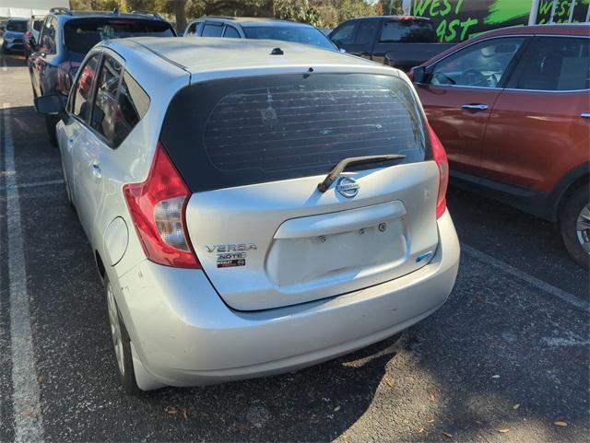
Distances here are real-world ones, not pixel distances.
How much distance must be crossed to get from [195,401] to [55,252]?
213cm

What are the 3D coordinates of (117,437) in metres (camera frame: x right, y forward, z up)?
(-0.82, 2.25, -1.00)

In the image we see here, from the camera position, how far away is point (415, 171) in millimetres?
2391

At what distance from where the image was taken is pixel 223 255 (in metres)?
1.97

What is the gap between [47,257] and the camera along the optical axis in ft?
12.6

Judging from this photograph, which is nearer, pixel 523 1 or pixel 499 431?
pixel 499 431

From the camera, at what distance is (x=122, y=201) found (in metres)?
2.22

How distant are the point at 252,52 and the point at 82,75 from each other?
186cm

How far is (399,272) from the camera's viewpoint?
235cm

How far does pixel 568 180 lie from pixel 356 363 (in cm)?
236

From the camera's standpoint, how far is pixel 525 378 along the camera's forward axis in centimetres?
271

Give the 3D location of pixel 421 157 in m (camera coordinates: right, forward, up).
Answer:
(0.65, 2.47, 0.32)

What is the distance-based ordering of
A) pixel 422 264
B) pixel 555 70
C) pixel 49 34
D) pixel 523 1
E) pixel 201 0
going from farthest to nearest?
pixel 201 0 → pixel 523 1 → pixel 49 34 → pixel 555 70 → pixel 422 264

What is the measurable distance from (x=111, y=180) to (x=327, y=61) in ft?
4.07

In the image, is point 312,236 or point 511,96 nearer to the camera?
point 312,236

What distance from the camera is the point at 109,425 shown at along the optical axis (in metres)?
2.30

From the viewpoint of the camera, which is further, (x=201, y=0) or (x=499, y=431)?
(x=201, y=0)

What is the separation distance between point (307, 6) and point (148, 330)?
3054cm

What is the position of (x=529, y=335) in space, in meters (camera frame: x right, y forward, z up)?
(1.49, 3.07, -0.72)

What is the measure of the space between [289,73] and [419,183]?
2.71 ft

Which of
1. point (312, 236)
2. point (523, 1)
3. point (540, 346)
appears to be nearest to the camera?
point (312, 236)

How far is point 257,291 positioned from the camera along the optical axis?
6.56ft

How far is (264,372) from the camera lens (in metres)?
2.07
